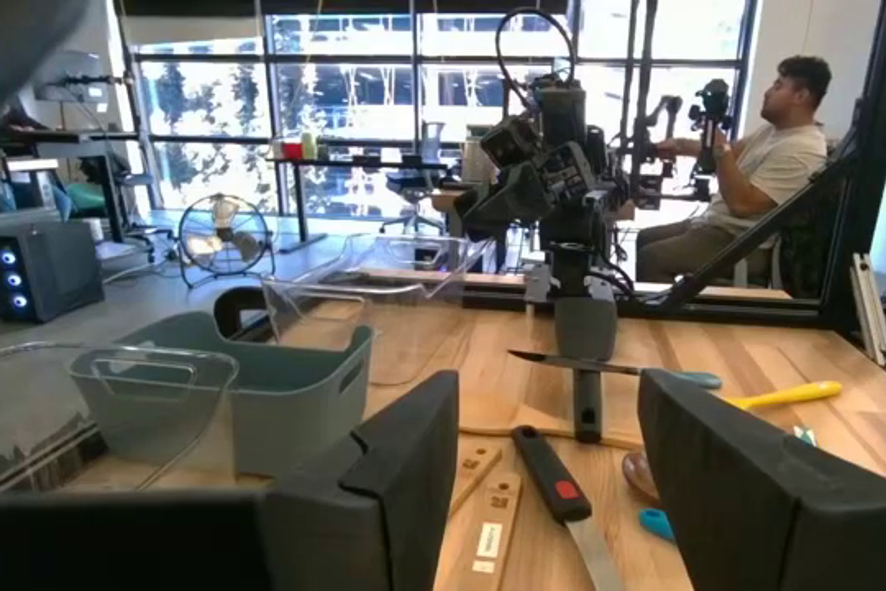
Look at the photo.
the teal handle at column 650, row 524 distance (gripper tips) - 28.8 cm
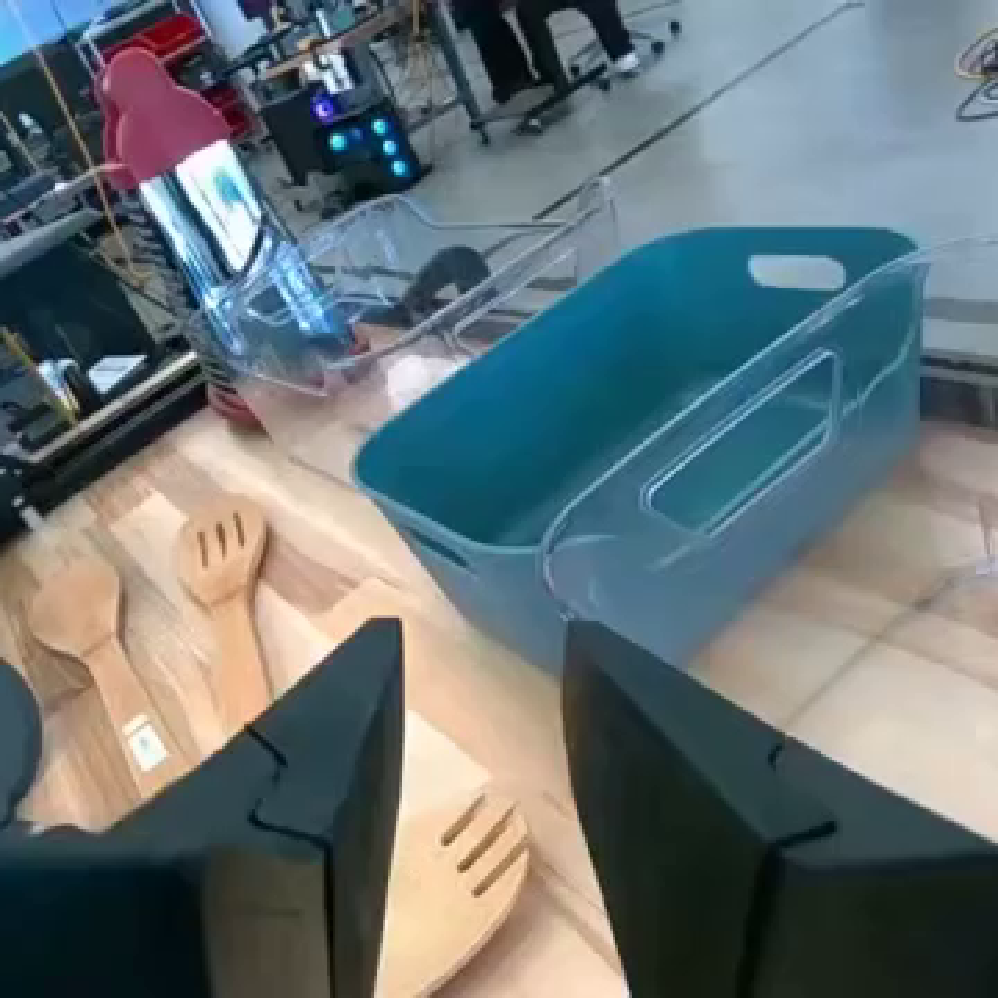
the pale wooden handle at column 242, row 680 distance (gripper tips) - 32.3 cm
